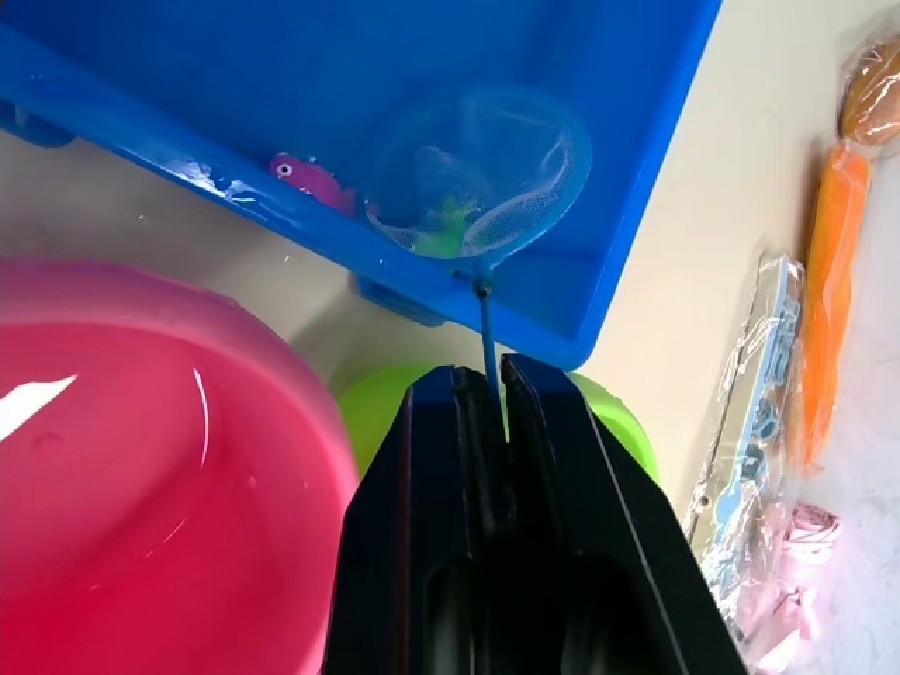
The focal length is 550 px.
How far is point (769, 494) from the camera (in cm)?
39.5
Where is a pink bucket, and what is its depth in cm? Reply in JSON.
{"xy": [179, 471], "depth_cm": 16.9}
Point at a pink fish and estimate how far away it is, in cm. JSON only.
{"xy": [307, 176], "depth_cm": 17.4}
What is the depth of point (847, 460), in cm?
42.6
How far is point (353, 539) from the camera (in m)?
0.06
